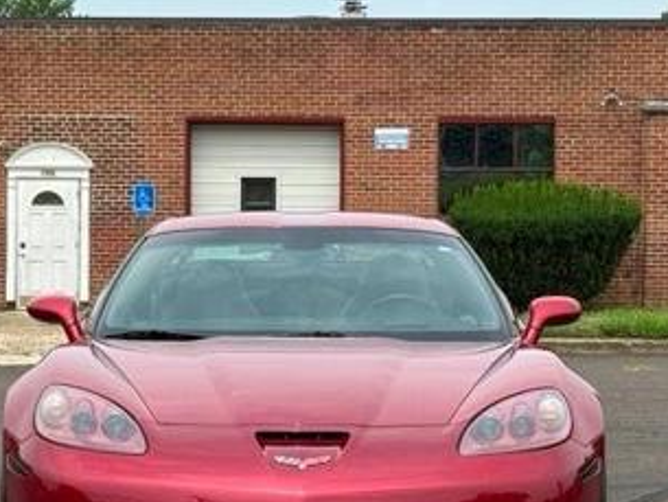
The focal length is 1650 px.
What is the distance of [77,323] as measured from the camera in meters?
6.50

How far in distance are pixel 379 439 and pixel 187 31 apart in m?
19.2

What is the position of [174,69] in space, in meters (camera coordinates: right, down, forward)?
(-2.31, -2.63, 23.87)

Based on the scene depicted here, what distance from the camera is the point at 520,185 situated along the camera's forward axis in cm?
2292

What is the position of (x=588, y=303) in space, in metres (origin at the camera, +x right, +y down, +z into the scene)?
(3.48, 0.72, 22.79)

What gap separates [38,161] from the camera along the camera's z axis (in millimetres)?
23721

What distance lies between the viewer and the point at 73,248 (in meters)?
23.8

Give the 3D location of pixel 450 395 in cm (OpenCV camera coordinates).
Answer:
(38, 48, 547)

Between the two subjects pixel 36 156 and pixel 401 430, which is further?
pixel 36 156

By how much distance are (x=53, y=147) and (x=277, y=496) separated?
19.2 metres

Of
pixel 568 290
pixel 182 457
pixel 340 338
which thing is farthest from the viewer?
pixel 568 290

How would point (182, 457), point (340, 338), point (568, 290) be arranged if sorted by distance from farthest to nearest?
point (568, 290) > point (340, 338) > point (182, 457)

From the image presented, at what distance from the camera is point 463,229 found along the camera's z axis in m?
22.5

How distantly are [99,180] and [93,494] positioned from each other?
19.0 meters

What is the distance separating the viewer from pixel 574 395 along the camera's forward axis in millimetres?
5710

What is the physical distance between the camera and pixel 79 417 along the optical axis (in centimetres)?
540

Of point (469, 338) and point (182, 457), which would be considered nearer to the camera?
point (182, 457)

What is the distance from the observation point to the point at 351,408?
5.33 meters

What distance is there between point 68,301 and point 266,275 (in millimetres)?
807

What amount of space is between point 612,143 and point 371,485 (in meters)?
19.5

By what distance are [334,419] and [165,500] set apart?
0.60 meters

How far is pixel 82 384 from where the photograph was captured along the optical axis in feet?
18.2
